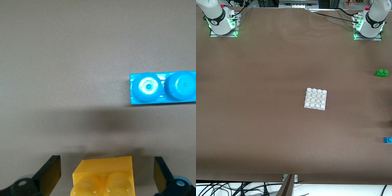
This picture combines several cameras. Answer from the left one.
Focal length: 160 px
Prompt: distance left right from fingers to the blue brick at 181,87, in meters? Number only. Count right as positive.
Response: 0.07

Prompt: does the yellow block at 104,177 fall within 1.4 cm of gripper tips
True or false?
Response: false

